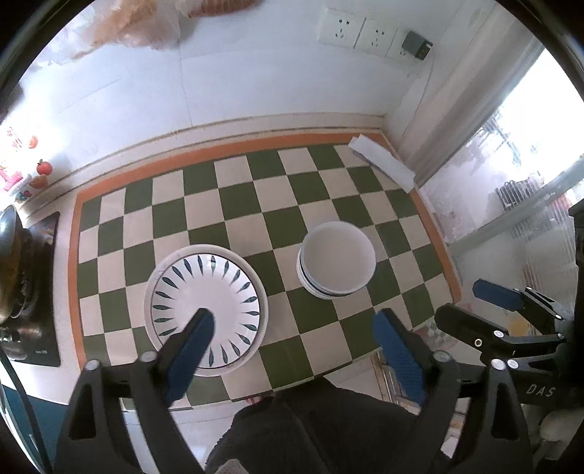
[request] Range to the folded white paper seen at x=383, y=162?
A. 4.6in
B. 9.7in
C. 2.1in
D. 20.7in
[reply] D
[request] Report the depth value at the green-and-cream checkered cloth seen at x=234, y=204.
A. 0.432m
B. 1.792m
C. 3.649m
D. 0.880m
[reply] A
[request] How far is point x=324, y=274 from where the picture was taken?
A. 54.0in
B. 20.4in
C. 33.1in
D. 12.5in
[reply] D
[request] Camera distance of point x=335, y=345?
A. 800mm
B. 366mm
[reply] B
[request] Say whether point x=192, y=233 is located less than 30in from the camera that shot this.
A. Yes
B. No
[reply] A
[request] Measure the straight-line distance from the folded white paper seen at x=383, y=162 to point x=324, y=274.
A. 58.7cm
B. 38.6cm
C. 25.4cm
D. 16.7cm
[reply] B
